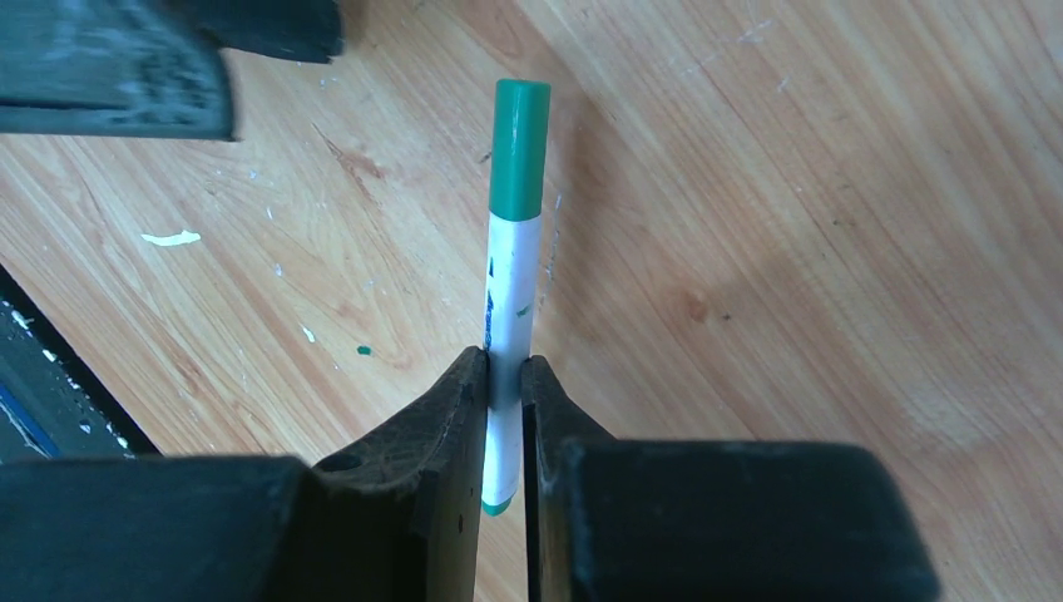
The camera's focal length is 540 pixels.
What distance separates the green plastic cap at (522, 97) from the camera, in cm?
about 11cm
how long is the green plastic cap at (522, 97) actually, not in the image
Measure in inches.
about 1in
